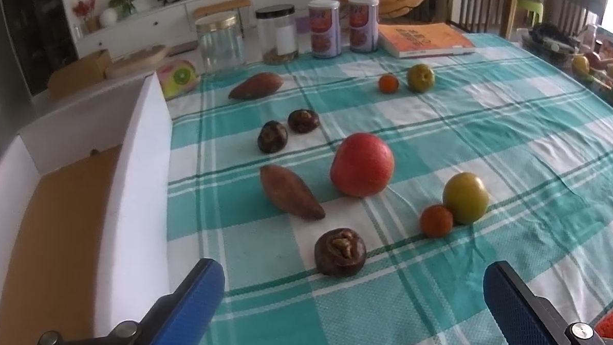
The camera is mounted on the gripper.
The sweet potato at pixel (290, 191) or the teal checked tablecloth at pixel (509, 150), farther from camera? teal checked tablecloth
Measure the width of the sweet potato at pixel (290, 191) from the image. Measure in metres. 0.039
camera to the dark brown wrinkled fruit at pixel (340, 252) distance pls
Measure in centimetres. 26.3
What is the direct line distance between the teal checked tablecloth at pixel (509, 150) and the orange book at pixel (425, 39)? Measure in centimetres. 38.4
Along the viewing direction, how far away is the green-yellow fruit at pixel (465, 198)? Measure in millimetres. 295
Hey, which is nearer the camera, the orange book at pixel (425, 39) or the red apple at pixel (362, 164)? red apple
